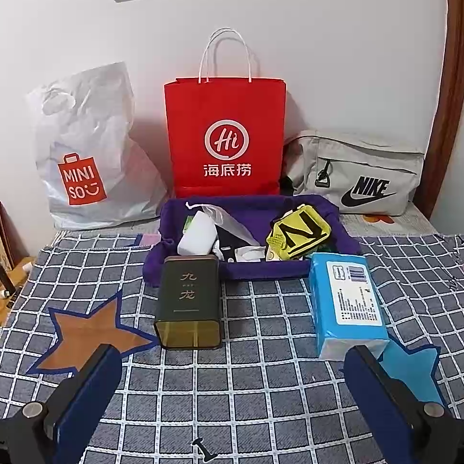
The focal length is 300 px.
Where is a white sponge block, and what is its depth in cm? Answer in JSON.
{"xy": [198, 239], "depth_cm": 48.2}
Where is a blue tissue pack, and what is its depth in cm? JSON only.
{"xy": [348, 315], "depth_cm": 34.9}
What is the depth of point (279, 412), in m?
0.310
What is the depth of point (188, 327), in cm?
34.4
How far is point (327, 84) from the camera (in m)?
0.573
